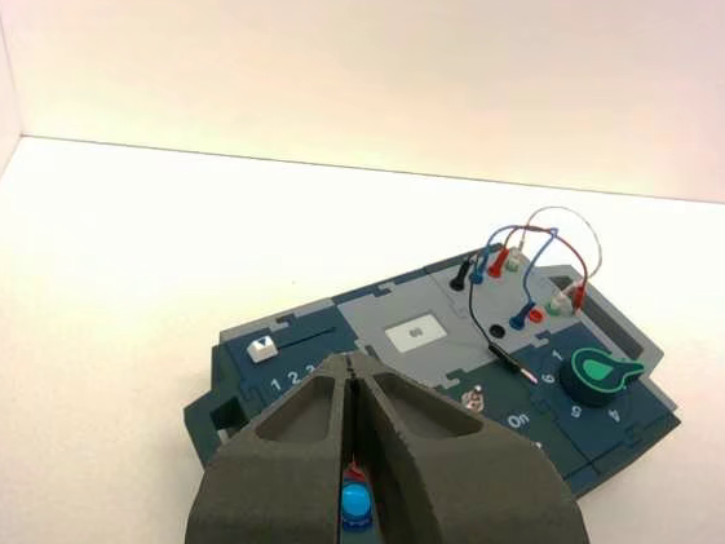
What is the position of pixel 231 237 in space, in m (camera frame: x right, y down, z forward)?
(-0.146, -0.039, 0.616)

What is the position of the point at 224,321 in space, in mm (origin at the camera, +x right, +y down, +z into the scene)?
(-135, 48, 536)

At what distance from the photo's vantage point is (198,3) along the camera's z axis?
0.583 m

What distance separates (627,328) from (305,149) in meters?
0.426

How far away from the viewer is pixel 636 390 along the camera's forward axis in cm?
46.9

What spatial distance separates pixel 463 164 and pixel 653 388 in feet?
1.295

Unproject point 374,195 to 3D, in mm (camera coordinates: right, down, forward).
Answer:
(13, -97, 719)

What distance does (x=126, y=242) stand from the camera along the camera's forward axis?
57.9 centimetres

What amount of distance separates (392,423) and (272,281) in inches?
19.67

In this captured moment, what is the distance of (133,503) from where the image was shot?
403mm

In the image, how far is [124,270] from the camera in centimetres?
55.1

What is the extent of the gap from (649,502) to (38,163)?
2.379ft

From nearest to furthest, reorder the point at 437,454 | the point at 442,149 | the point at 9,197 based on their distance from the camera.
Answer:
the point at 437,454
the point at 9,197
the point at 442,149

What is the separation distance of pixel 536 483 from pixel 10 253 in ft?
1.960

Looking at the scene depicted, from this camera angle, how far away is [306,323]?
44.4 cm

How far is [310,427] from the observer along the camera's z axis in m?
0.092

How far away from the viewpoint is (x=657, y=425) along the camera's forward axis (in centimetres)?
45.1

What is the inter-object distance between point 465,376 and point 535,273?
15.4 centimetres

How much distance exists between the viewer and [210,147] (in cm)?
70.6

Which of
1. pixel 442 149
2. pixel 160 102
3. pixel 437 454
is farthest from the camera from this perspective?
pixel 442 149

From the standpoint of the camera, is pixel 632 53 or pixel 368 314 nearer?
pixel 368 314

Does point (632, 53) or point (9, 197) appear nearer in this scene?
point (9, 197)

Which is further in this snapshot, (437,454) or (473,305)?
(473,305)
